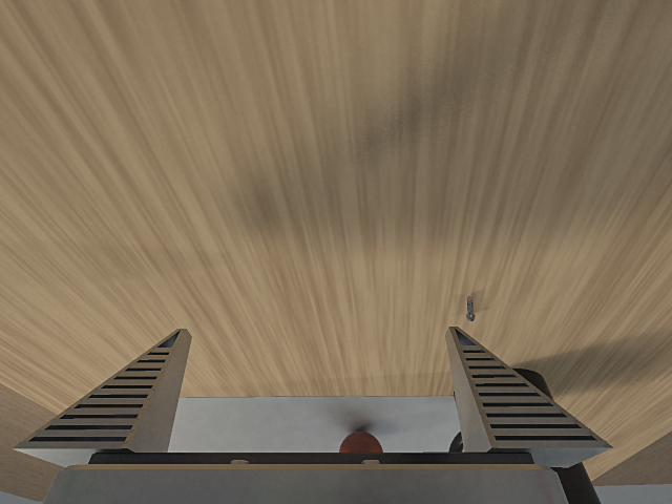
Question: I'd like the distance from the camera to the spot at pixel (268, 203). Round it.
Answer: 14cm

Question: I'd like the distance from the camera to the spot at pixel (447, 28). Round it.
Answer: 10cm

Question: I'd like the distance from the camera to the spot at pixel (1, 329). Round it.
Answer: 21cm

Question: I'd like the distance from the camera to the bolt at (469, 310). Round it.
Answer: 19cm

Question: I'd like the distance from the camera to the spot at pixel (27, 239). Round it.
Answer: 16cm

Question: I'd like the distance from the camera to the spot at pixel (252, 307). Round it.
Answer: 19cm

